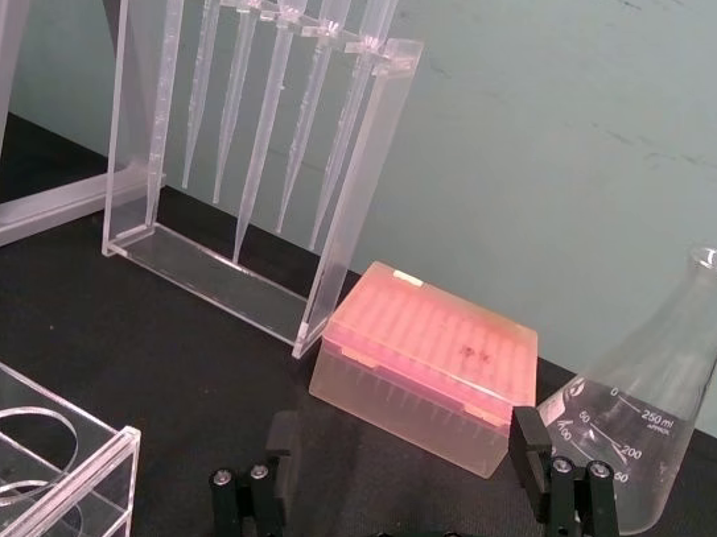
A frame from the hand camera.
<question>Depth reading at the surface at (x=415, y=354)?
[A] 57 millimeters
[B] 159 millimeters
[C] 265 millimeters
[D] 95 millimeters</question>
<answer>C</answer>
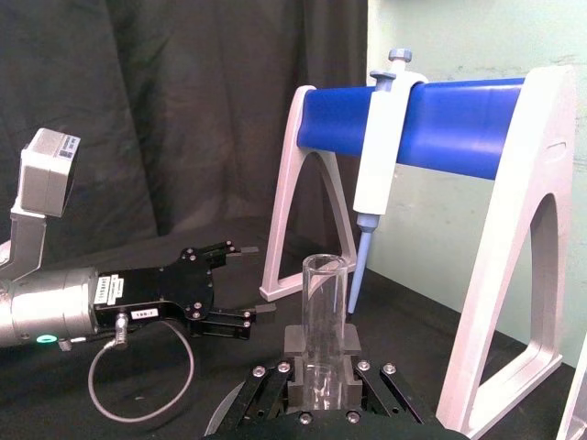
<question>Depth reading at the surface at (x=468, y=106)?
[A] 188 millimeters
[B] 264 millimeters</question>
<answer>B</answer>
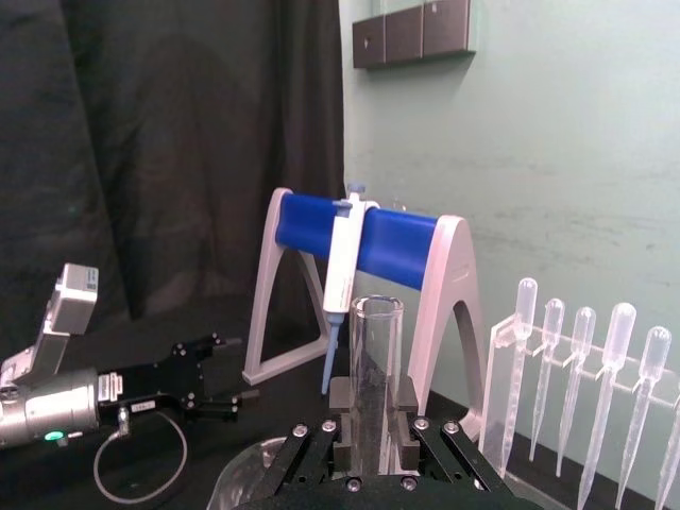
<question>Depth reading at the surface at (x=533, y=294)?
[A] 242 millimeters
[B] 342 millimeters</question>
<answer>B</answer>
